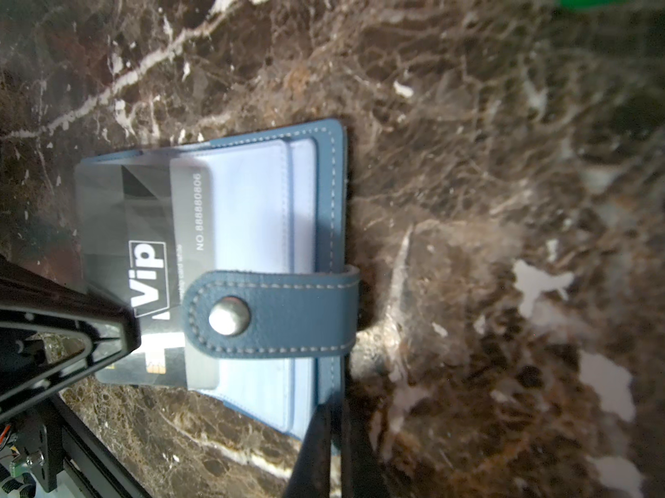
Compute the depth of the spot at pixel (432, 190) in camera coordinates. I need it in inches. 3.0 in
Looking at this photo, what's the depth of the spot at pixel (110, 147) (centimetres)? 15.3 cm
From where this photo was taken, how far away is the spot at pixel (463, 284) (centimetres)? 7.4 cm
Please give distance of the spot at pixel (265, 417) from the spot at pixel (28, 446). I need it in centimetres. 30.1 cm
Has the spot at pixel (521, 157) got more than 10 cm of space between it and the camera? no
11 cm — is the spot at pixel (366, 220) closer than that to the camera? yes
